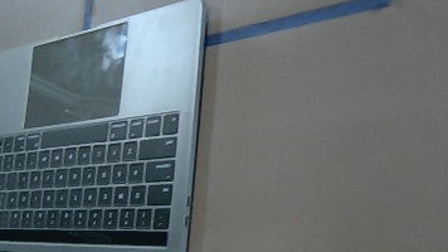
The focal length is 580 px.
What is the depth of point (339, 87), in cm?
38.3
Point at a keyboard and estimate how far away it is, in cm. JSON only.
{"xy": [89, 183], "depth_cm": 49.6}
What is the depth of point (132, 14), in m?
0.514
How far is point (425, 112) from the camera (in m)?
0.347
